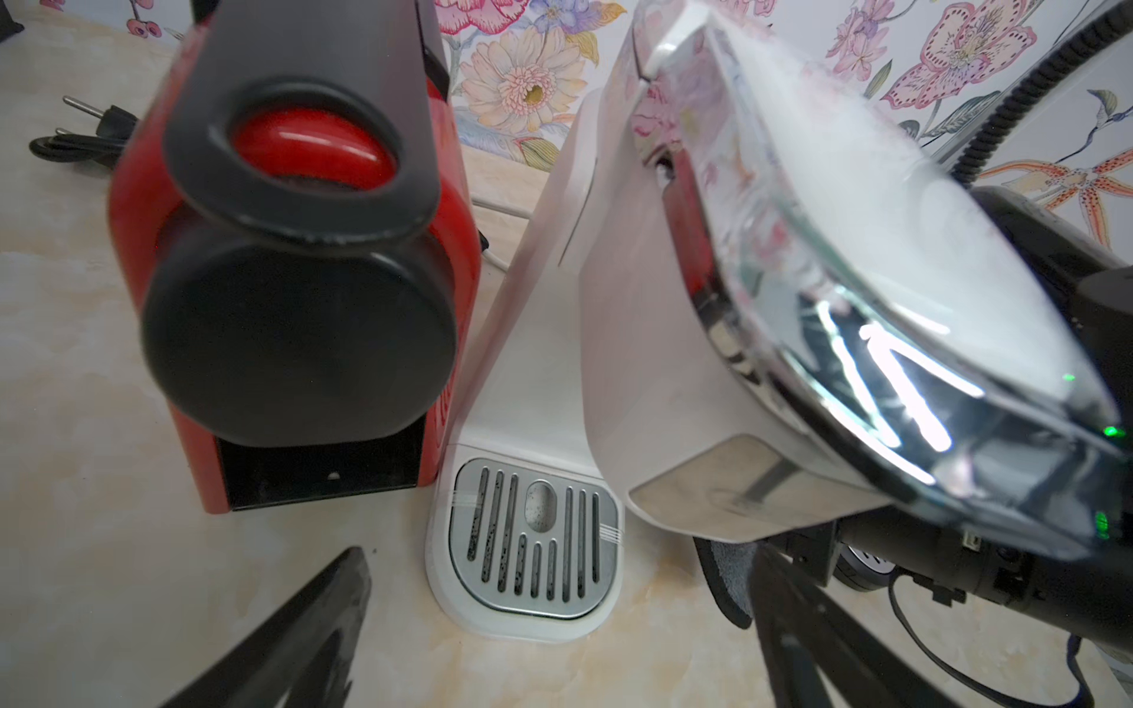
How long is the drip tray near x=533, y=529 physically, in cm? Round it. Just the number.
10
